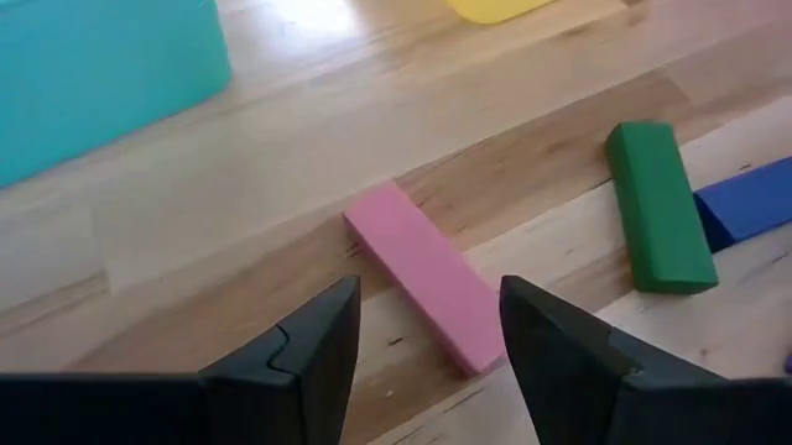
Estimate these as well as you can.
Q: So how far is the teal tray at column 111, row 62 from the green block at column 663, row 230 (mm)?
A: 227
Q: How much does the pink block at column 449, row 292 measure along its longest side (mm)?
A: 80
Q: Do you know how wide the pink block at column 449, row 292 is (mm)?
A: 26
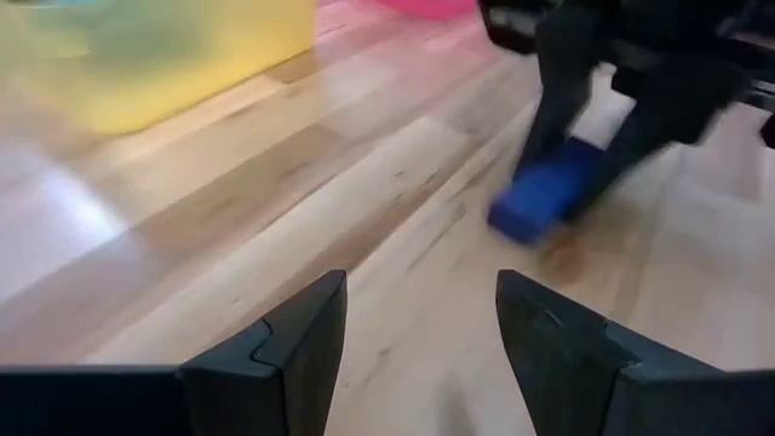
Q: Do you know how wide the blue block at column 530, row 206 is (mm)?
A: 26
